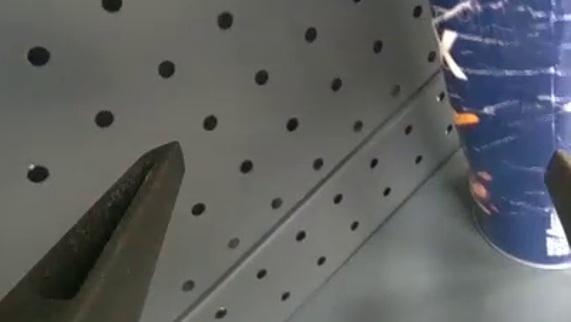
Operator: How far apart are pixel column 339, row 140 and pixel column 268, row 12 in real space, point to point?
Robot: approx. 65 mm
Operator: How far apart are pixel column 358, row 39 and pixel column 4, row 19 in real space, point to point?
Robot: approx. 117 mm
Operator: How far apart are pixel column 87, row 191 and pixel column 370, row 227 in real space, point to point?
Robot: approx. 136 mm
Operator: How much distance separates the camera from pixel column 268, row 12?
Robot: approx. 161 mm
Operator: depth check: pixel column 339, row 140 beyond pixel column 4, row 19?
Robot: yes
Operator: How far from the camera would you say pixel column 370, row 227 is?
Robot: approx. 234 mm
